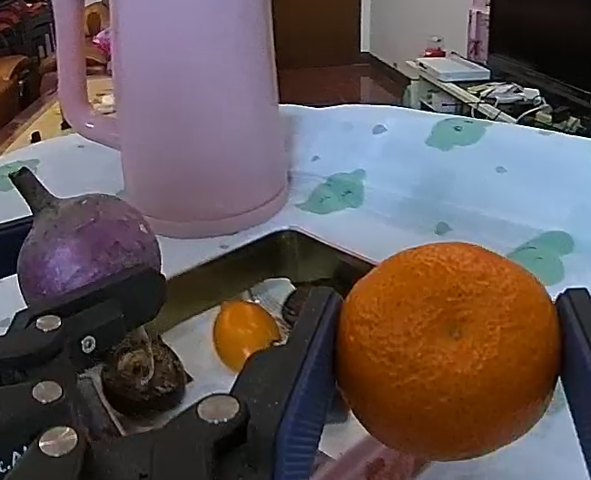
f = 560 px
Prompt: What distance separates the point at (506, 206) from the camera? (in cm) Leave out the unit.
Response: 38.8

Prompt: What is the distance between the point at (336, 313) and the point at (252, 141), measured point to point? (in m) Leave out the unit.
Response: 0.319

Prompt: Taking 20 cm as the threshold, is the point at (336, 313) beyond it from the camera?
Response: Nope.

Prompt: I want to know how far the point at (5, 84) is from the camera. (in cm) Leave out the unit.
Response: 286.0

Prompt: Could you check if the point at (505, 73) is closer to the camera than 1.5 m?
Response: Nope.

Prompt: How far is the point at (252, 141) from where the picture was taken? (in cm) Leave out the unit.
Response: 41.8

